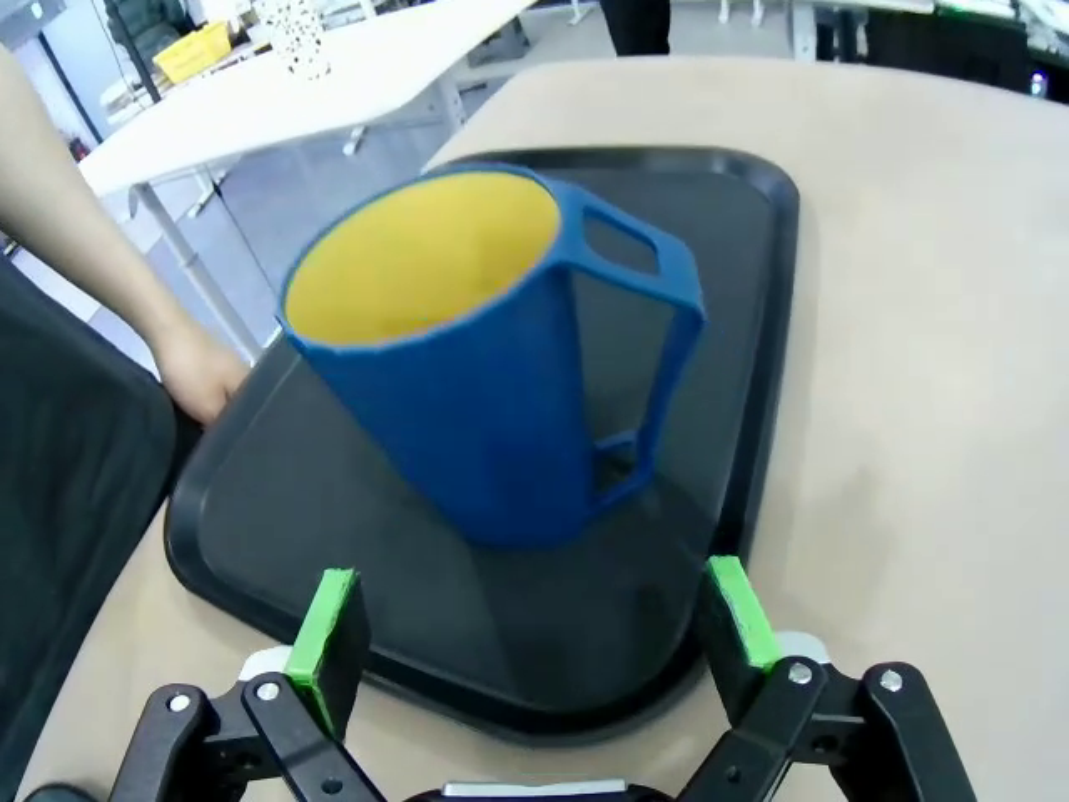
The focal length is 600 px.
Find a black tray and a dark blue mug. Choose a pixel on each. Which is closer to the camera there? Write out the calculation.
Black tray: at (755, 318), depth ≈ 26.4 cm
Dark blue mug: at (500, 358), depth ≈ 13.4 cm
Depths: 13.4 < 26.4
Closer to the camera: dark blue mug
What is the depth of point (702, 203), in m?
0.329
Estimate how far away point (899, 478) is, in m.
0.201
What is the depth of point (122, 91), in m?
2.377
